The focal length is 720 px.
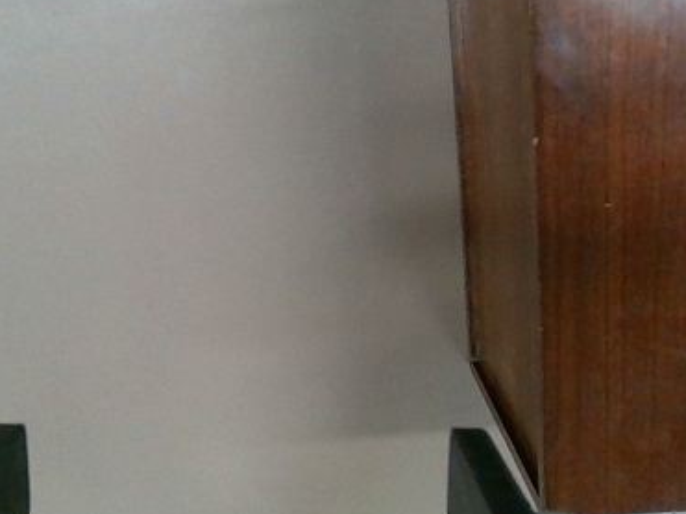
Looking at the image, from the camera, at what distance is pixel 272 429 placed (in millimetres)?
668

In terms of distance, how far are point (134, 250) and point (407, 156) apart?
0.248 meters

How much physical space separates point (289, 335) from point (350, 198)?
13.5 centimetres

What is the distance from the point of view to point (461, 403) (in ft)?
2.188

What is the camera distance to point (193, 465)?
676 millimetres

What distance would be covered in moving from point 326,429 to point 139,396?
0.568ft

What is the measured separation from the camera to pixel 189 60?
565 millimetres

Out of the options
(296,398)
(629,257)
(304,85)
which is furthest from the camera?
(296,398)

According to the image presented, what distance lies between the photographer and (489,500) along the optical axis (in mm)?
128

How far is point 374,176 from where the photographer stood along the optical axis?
60.1 centimetres

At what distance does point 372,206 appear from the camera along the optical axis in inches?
23.96

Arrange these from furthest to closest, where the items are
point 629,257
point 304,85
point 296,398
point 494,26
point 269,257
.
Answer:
1. point 296,398
2. point 269,257
3. point 304,85
4. point 494,26
5. point 629,257

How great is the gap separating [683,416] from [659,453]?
2.7 centimetres

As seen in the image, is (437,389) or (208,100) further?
(437,389)

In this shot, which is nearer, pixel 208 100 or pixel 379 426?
pixel 208 100

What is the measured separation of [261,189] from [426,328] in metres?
0.189

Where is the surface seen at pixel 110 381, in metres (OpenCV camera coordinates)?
(-0.212, 0.113, 0.648)

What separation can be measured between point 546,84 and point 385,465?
1.389 ft

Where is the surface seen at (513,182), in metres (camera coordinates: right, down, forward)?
(0.101, -0.045, 0.434)

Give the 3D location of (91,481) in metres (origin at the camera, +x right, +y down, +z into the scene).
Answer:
(-0.238, 0.212, 0.678)

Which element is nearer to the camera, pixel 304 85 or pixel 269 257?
pixel 304 85

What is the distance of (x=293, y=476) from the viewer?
68.3cm

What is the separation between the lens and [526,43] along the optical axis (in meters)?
0.375
